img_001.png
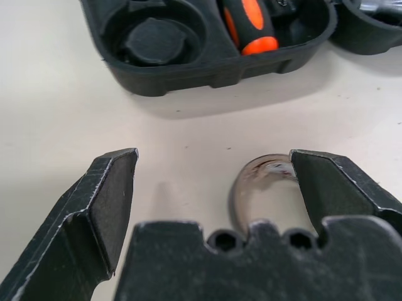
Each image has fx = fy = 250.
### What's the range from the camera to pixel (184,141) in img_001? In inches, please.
5.4 in

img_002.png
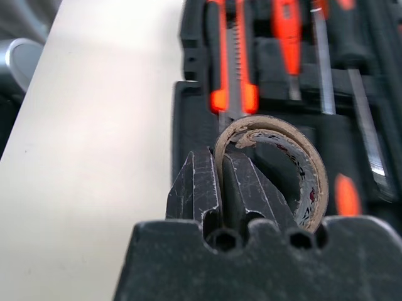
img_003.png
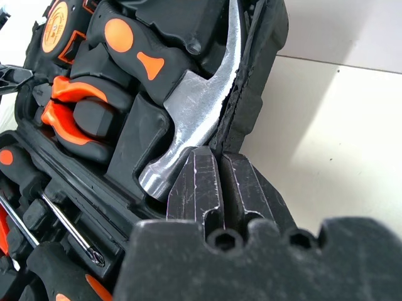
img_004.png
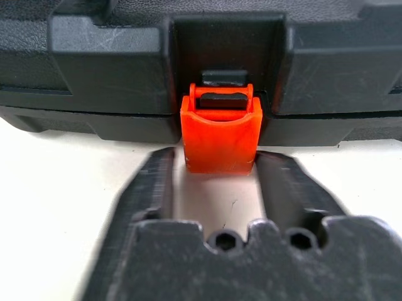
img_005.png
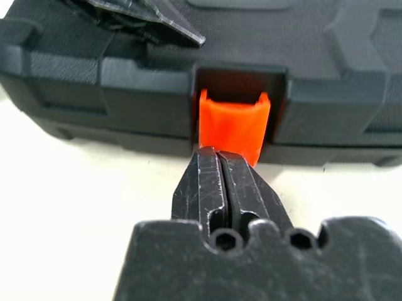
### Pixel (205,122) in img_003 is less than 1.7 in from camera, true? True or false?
False

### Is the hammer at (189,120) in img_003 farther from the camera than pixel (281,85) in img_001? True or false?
False

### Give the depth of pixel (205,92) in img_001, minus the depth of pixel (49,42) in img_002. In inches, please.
-1.7 in

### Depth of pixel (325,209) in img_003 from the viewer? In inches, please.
4.3 in

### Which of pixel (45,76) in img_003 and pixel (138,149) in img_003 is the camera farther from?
Pixel (45,76) in img_003

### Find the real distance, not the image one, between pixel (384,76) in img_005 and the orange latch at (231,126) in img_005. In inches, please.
2.5 in

